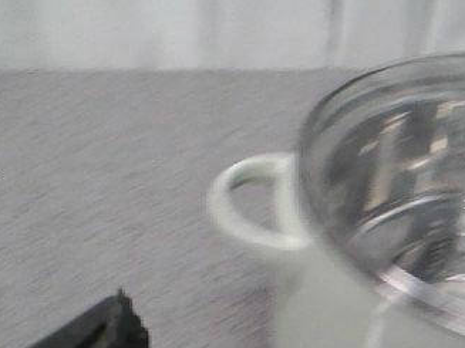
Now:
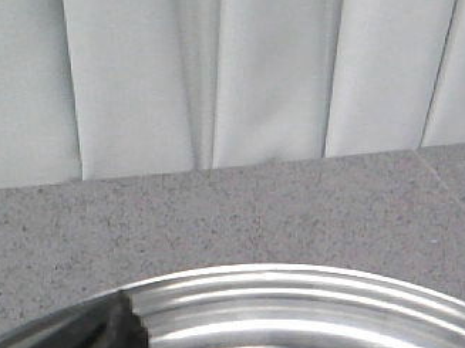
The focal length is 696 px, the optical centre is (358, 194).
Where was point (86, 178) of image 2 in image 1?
[331, 68]
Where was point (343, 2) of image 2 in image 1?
out of view
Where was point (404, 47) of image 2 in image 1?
out of view
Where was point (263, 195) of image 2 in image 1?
hidden
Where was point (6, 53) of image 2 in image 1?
out of view
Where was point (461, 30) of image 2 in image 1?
out of view
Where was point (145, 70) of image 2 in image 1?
out of view
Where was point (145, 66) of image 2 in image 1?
out of view
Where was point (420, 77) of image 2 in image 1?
out of view
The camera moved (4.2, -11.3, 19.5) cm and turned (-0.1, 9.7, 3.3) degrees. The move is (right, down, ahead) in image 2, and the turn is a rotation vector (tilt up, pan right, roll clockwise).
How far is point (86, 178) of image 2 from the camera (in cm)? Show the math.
In image 1: (331, 68)
Lens distortion: small
With the camera's turn undone = (331, 68) rotated by (0.1, -9.7, -3.3) degrees = (204, 69)
Parallax in x = 204 − 86 = 118 px
Pixels from centre = 204 − 358 = -154 px
Depth = (focal length × move right − pixels from centre × move ahead) ÷ parallax = (696 × 4.2 − (-154) × 19.5) ÷ 118 = (2923.2 − (-3003)) ÷ 118 = 5926.2 ÷ 118 = 50.2 cm
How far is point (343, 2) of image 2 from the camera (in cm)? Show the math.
In image 1: out of view, so can't triangulate
Estimated depth ≈ 51.8 cm
